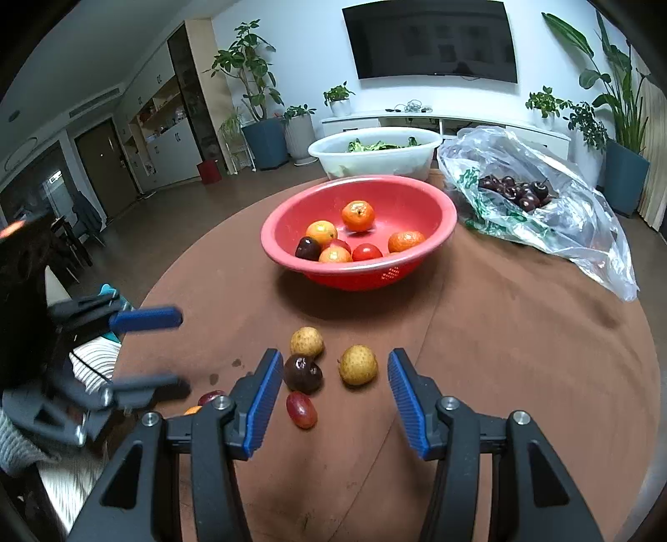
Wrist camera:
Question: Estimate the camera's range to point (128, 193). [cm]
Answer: It's about 349.0 centimetres away.

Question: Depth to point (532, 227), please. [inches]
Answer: Somewhere near 7.2 inches.

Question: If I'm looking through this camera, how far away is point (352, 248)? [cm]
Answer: 26.5 centimetres, roughly.

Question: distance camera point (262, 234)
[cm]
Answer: Approximately 23.1 centimetres.

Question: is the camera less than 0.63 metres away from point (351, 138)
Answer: yes

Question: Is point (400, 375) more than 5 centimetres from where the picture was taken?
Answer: yes

